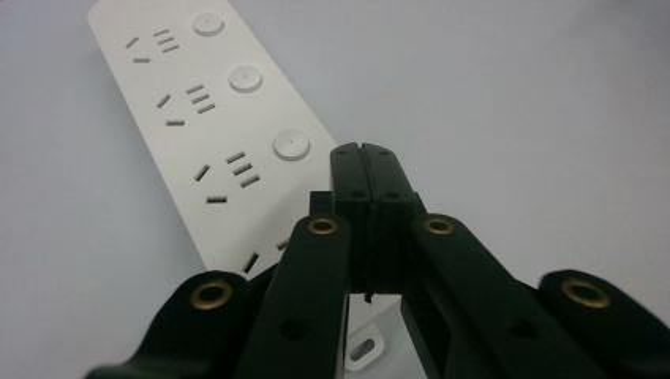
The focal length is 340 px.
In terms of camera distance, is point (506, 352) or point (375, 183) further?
point (375, 183)

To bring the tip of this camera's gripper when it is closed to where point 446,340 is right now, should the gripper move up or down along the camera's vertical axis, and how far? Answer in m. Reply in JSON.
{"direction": "down", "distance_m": 0.032}

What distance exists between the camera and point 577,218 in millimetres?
169

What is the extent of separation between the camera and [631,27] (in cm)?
23.6

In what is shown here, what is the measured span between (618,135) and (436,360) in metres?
0.202

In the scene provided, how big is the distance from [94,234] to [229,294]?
0.128 meters

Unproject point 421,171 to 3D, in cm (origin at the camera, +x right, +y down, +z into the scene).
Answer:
(4.4, -1.0, 17.7)

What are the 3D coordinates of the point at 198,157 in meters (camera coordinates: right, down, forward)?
(-0.056, -0.013, 0.141)

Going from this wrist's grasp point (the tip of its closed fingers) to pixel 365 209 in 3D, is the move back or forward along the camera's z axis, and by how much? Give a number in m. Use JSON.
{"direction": "back", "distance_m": 0.023}

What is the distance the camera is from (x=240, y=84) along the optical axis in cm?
15.6

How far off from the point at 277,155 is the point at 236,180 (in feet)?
0.065

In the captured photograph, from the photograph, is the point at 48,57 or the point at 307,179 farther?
the point at 48,57

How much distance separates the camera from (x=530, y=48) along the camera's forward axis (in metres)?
0.223

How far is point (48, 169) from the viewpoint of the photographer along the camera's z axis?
6.55 inches

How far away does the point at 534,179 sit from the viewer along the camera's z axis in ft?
0.584

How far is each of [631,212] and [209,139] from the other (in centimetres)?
20.7

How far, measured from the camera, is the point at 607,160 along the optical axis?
0.609 feet

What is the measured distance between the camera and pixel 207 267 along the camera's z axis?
12.1 cm

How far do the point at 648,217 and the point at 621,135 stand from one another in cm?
5.1

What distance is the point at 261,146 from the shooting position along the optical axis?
0.473ft

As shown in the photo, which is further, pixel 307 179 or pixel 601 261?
pixel 601 261

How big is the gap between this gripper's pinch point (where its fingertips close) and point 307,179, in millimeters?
34

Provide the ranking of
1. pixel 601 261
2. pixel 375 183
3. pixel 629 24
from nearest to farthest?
pixel 375 183
pixel 601 261
pixel 629 24

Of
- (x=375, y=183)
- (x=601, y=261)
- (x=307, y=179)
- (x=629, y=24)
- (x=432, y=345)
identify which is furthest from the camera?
(x=629, y=24)

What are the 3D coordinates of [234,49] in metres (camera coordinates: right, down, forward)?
(-0.050, -0.069, 0.169)

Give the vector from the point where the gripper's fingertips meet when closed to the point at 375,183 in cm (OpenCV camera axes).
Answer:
(0.6, 0.3, -1.6)

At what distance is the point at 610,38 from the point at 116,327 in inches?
13.00
